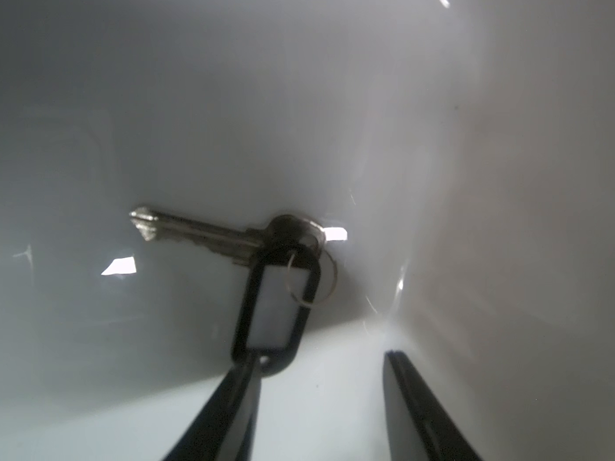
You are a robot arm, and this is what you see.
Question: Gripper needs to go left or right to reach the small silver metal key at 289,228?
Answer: left

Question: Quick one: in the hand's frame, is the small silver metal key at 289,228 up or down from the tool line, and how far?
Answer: Up by 4.0 centimetres.

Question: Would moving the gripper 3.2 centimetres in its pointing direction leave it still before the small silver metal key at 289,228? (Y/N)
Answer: N.

